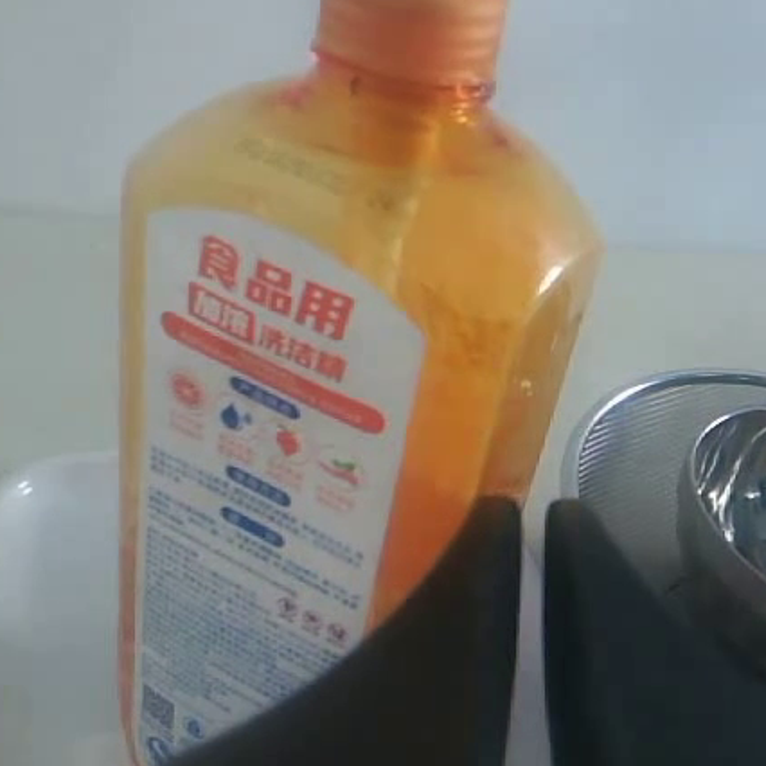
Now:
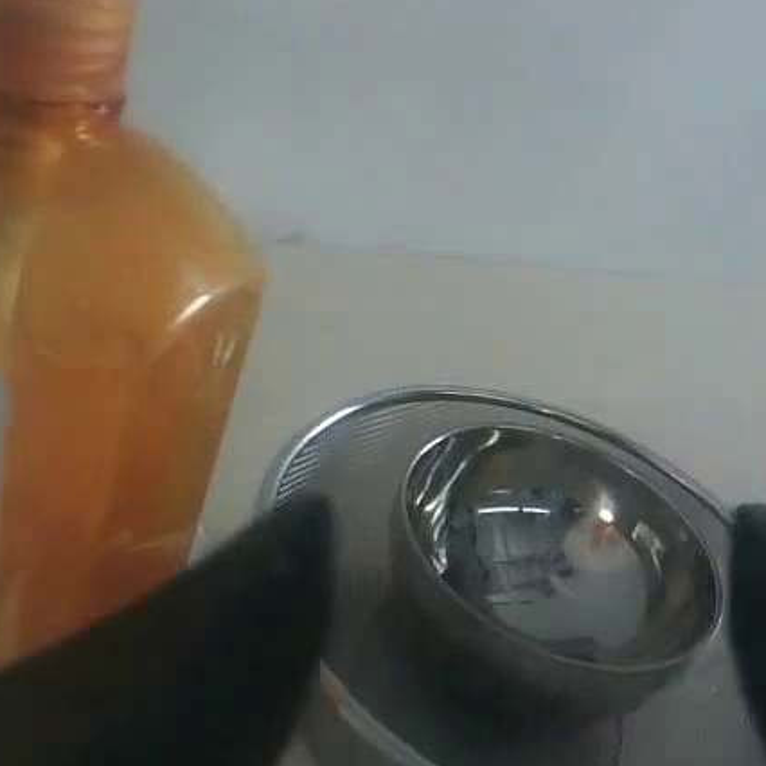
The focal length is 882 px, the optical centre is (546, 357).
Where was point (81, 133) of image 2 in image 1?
[460, 116]
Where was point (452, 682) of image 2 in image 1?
[749, 659]
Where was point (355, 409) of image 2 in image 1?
[638, 389]
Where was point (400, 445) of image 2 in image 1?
[681, 425]
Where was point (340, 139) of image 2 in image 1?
[600, 140]
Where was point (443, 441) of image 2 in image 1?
[726, 421]
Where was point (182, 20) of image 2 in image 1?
hidden
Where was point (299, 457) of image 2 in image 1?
[592, 434]
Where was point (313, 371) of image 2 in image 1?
[582, 361]
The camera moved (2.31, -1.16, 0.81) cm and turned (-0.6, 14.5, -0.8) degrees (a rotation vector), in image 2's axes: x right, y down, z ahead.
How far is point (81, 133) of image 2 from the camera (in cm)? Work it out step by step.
Match in image 1: (460, 116)
Lens distortion: small
Corrected for the turn = (460, 116) rotated by (0.6, -14.5, 0.8) degrees = (227, 89)
Disparity in x = 227 - 81 = 146 px
Pixels from centre = 227 - 546 = -319 px
Depth = (focal length × move right - pixels from centre × move ahead) / disparity = (882 × 2.31 - (-319) × 0.81) / 146 = (2037.42 - (-258.39)) / 146 = 2295.81 / 146 = 15.7 cm
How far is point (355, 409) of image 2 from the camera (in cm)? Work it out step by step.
Match in image 1: (638, 389)
Lens distortion: small
Corrected for the turn = (638, 389) rotated by (0.6, -14.5, 0.8) degrees = (413, 380)
Disparity in x = 413 - 355 = 58 px
Pixels from centre = 413 - 546 = -133 px
Depth = (focal length × move right - pixels from centre × move ahead) / disparity = (882 × 2.31 - (-133) × 0.81) / 58 = (2037.42 - (-107.73)) / 58 = 2145.15 / 58 = 37.0 cm
